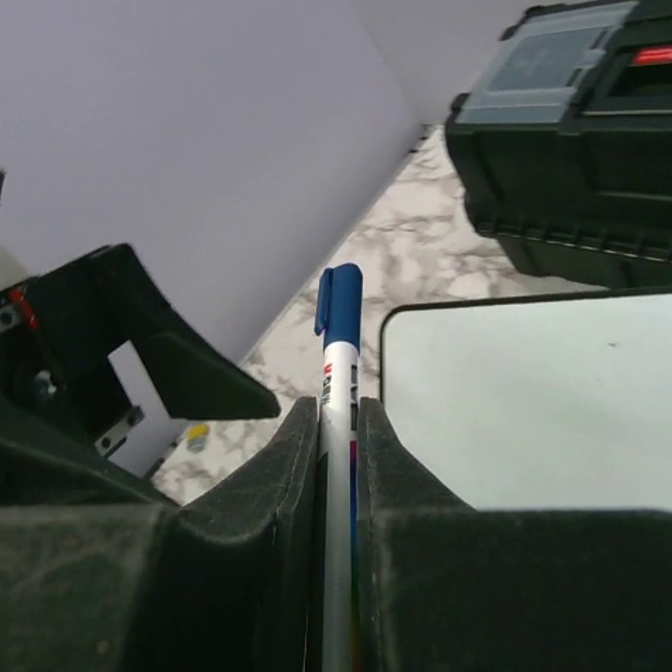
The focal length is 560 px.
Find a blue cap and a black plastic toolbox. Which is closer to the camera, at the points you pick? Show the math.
Blue cap: pixel (339, 311), depth ≈ 17.1 cm
Black plastic toolbox: pixel (631, 141), depth ≈ 38.3 cm
Depths: 17.1 < 38.3
Closer to the camera: blue cap
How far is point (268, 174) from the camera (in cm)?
81.3
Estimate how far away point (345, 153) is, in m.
0.88
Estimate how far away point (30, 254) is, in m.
0.66
